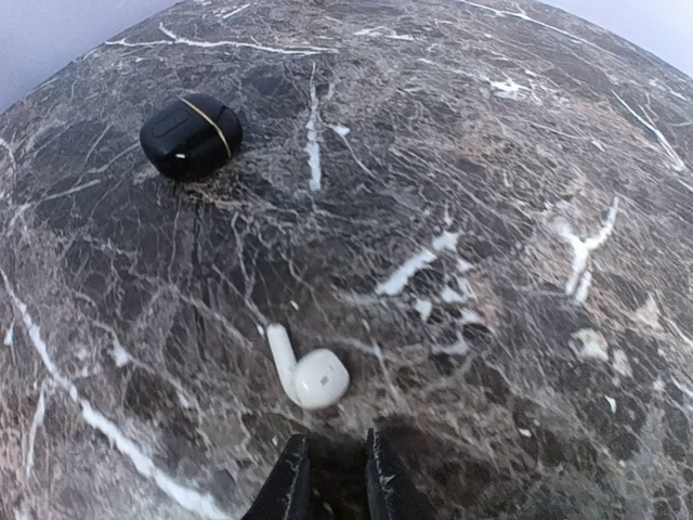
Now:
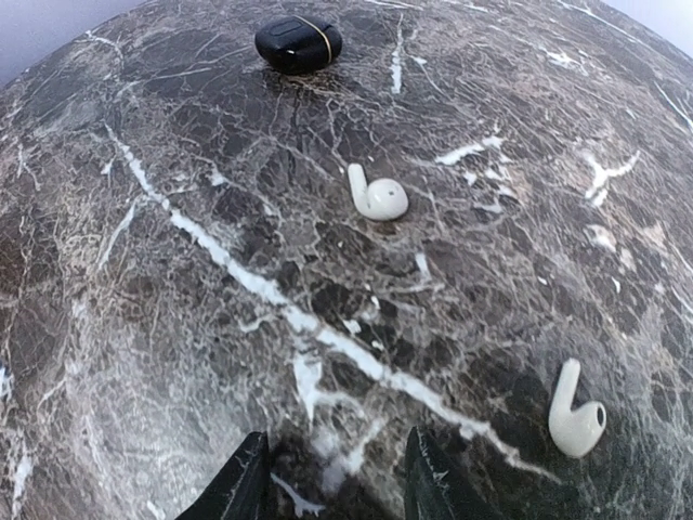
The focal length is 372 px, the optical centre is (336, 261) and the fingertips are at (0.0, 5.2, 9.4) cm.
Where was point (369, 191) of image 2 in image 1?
[297, 377]
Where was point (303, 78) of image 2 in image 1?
[202, 184]
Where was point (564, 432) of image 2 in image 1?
out of view
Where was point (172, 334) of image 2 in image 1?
out of view
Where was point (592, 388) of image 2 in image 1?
out of view
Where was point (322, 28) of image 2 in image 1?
[214, 116]
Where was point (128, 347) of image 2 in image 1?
out of view
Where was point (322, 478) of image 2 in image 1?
out of view
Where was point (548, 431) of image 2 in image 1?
out of view
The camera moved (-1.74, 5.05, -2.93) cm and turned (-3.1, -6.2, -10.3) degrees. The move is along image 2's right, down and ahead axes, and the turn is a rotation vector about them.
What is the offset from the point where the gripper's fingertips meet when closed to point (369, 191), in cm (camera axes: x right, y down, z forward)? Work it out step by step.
Match in image 1: (297, 377)
Lens distortion: small
Corrected for the turn = (297, 377) rotated by (3.1, 6.2, 10.3) degrees = (320, 349)
Parallax in y = 349 - 191 = 158 px
Pixels from centre = 349 - 261 = 88 px
Depth = (focal length * move down - pixels from centre * move ahead) / parallax = (372 * 5.05 - 88 * (-2.93)) / 158 = (1878.6 - (-257.84)) / 158 = 2136.44 / 158 = 13.5 cm
Right of the camera = (x - centre x) * depth / focal length = (369 - 336) * 13.5 / 372 = 1.2 cm
Down from the camera = (y - centre y) * depth / focal length = (191 - 261) * 13.5 / 372 = -2.5 cm
Offset = (right, down, depth) - fingertips = (1.2, -2.5, 13.5) - (0.0, 5.2, 9.4) = (1.2, -7.7, 4.1) cm
Would the fingertips close on that exact spot? no
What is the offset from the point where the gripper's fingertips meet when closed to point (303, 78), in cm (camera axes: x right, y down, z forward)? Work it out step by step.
Match in image 1: (202, 184)
Lens distortion: too large to triangulate
Depth by eye ≈ 19.2 cm
Right of the camera ≈ -1.8 cm
Down from the camera ≈ -10.3 cm
Offset = (right, down, depth) - fingertips = (-1.8, -10.3, 19.2) - (0.0, 5.2, 9.4) = (-1.8, -15.5, 9.8) cm
Would the fingertips close on that exact spot? no
